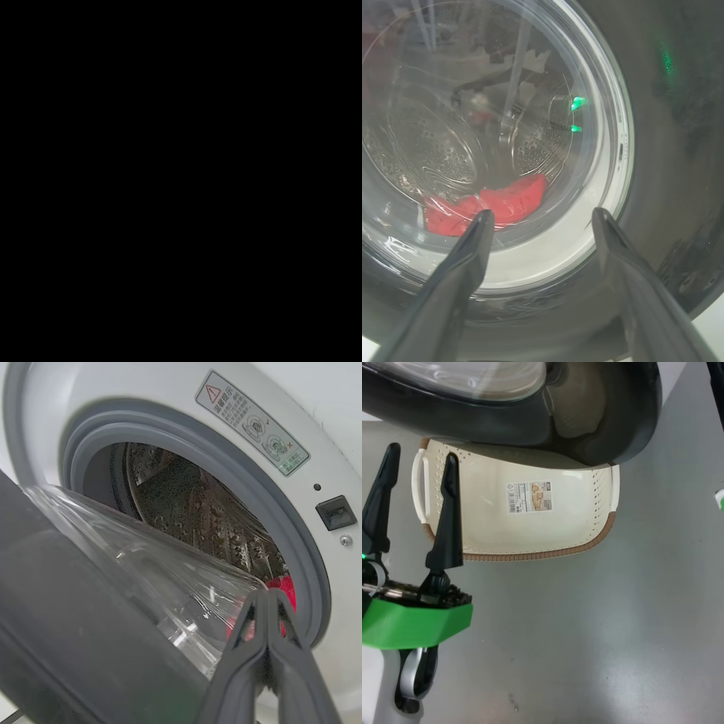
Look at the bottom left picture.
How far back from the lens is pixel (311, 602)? 27.3 cm
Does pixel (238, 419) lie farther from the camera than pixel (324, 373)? Yes
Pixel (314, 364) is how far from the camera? 15.5 cm
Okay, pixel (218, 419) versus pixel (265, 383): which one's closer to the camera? Pixel (265, 383)
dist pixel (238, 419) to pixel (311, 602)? 16.6 cm
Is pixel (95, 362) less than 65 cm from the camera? Yes
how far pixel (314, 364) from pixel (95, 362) 18.5 cm
